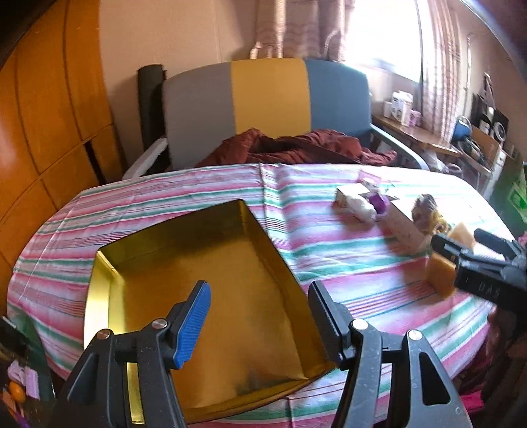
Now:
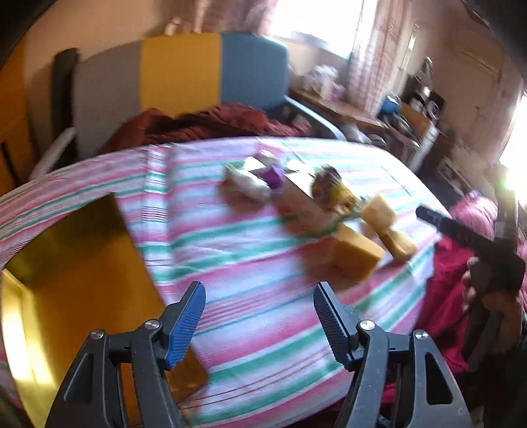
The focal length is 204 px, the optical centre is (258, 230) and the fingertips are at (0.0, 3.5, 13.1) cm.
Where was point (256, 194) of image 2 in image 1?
[366, 215]
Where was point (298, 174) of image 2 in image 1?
[400, 201]
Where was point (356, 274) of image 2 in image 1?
[444, 292]
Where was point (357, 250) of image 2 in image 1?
[447, 270]
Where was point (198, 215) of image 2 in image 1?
[317, 229]
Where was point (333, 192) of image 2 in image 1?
[431, 217]
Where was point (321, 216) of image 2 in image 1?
[419, 238]
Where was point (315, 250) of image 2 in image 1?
[414, 268]
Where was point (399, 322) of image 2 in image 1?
[471, 337]
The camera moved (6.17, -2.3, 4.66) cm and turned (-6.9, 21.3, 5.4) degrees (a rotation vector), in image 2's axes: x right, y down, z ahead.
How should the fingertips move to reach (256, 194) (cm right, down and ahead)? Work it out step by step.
In image 1: (366, 215)
Lens distortion: too large to triangulate
Depth by eye ≈ 33.2 cm
Right of the camera = (x - centre x) × depth / focal length = (256 - 258) × 33.2 / 204 = -0.3 cm
Down from the camera = (y - centre y) × depth / focal length = (194 - 230) × 33.2 / 204 = -5.9 cm
Offset = (right, down, depth) - fingertips = (-0.3, -5.9, 33.2) - (0.0, 3.5, 13.1) = (-0.3, -9.4, 20.1) cm
Between the fingers? no
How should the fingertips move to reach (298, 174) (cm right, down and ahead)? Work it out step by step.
In image 1: (400, 201)
Lens distortion: too large to triangulate
Depth by eye ≈ 33.7 cm
Right of the camera ≈ 6.9 cm
Down from the camera ≈ -9.6 cm
Offset = (right, down, depth) - fingertips = (6.9, -9.6, 33.7) - (0.0, 3.5, 13.1) = (6.9, -13.1, 20.6) cm
Between the fingers? no
